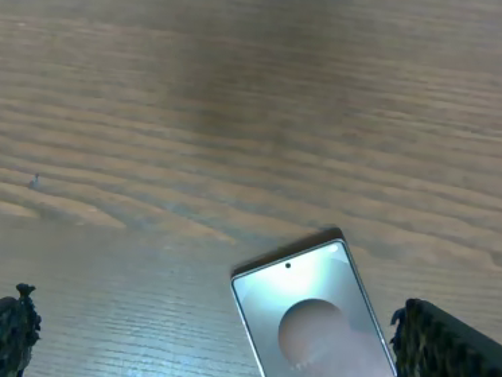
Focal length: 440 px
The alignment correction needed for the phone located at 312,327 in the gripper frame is 61 mm right and 135 mm down.
